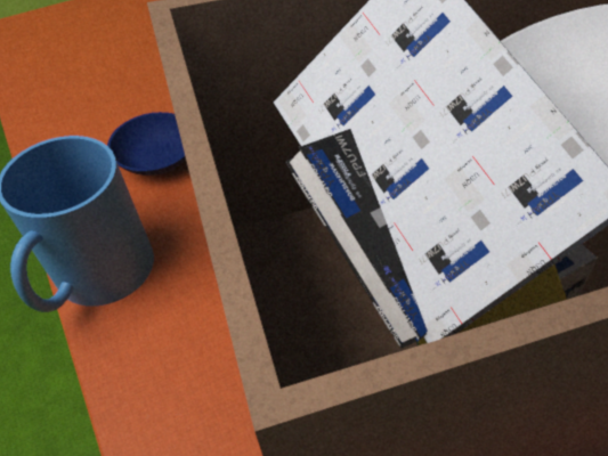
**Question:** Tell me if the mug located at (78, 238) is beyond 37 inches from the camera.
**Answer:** No.

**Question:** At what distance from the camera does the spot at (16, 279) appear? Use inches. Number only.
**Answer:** 17.5

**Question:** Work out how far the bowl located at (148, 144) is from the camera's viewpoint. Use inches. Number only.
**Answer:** 25.4

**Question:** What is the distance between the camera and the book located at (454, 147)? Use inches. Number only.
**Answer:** 12.6

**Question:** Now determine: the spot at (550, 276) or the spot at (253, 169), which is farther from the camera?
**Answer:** spot at (253, 169)

